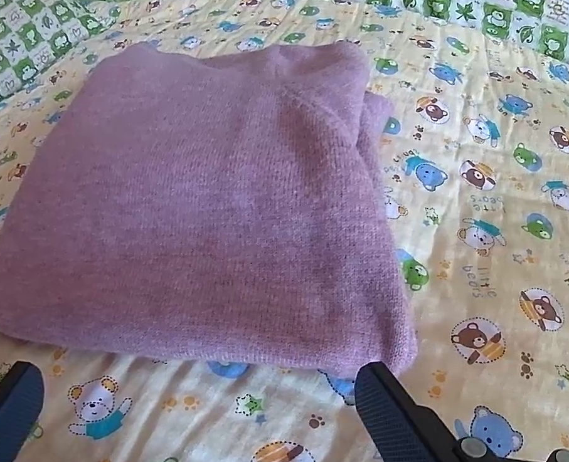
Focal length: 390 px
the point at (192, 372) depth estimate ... 0.18 meters
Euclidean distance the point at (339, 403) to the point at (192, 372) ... 0.08 meters
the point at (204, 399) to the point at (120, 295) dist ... 0.06 meters
